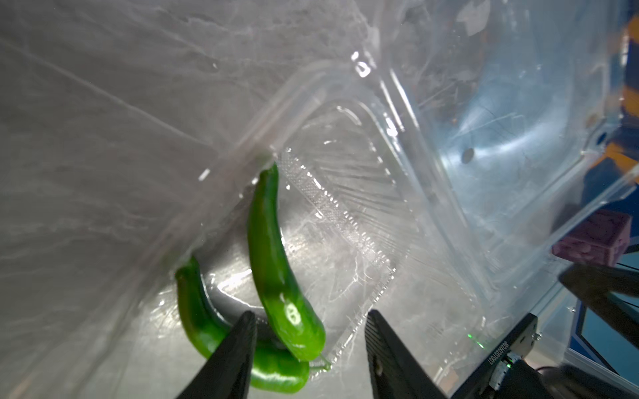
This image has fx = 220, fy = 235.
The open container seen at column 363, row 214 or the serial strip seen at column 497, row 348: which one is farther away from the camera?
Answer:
serial strip
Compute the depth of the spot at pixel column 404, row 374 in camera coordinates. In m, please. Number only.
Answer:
0.06
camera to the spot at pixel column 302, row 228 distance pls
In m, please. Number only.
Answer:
0.13
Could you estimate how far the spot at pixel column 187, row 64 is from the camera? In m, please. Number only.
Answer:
0.09
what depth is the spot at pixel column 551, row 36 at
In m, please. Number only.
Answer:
0.21
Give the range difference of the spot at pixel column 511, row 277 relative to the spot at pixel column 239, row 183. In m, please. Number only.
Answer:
0.18
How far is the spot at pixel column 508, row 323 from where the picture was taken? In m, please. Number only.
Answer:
0.32
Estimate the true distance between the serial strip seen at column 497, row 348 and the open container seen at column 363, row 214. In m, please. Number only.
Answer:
0.34
